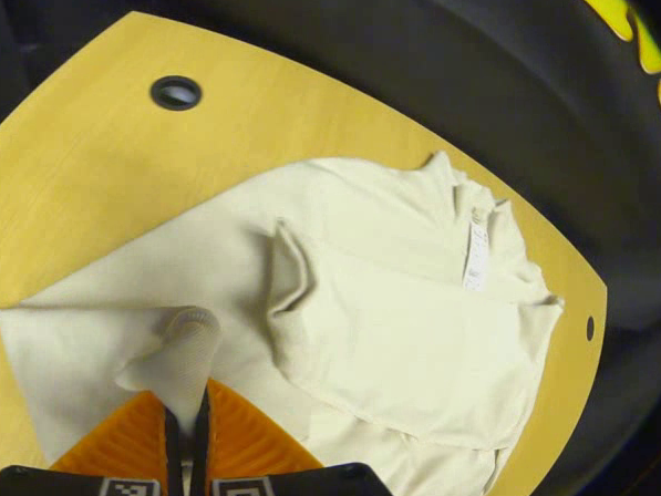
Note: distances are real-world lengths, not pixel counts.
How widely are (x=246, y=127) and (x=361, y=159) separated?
0.409ft

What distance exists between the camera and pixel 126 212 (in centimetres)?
24.3

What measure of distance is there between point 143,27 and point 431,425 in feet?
1.939

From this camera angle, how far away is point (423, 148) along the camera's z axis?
427mm

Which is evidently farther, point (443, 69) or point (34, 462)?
point (443, 69)

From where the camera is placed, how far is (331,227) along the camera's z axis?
0.311 m

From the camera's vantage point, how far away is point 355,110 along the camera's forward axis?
1.313 feet

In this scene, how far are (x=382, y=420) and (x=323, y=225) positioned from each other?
195 mm

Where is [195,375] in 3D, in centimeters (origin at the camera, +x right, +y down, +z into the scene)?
(-5.0, 5.9, 12.6)

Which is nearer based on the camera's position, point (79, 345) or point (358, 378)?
point (79, 345)

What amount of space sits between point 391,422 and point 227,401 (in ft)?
0.670

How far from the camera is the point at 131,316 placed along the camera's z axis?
0.635ft

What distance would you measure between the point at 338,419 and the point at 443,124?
37.3 cm

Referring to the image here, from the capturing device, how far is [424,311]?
327 millimetres

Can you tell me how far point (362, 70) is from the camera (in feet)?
1.175

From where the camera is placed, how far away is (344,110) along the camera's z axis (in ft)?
1.287

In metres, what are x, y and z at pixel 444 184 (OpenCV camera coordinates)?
(0.143, -0.082, 0.411)

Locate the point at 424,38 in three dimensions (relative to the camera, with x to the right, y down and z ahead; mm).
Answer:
(121, -231, 298)

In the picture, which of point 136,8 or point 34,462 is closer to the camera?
point 34,462

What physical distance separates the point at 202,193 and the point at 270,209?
2.38 inches

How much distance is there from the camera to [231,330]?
23.7cm
